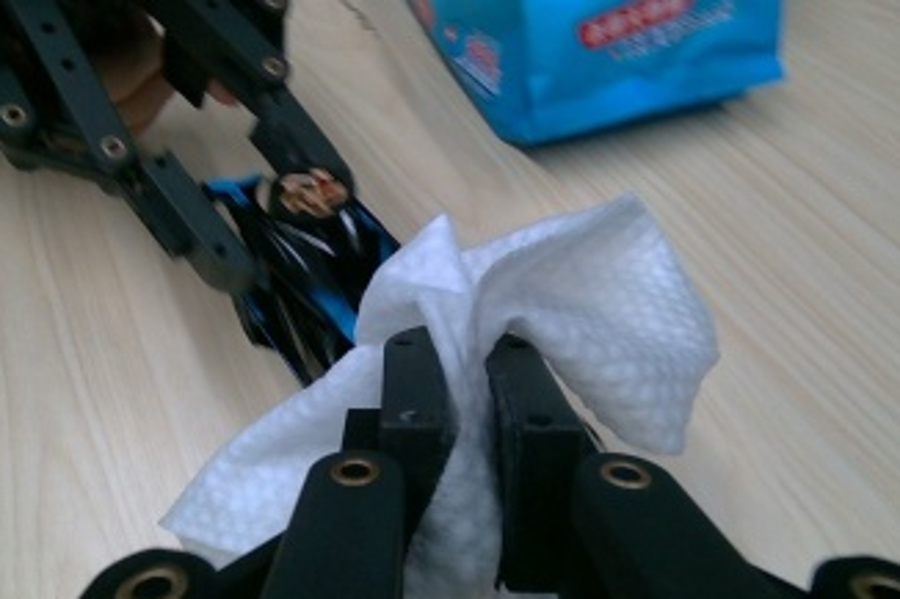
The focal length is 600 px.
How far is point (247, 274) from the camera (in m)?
0.158
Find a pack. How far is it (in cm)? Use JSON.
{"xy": [572, 67], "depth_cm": 22.4}
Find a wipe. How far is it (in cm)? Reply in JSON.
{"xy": [575, 282], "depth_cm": 10.4}
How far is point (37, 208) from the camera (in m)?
0.250
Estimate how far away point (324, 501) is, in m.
0.064
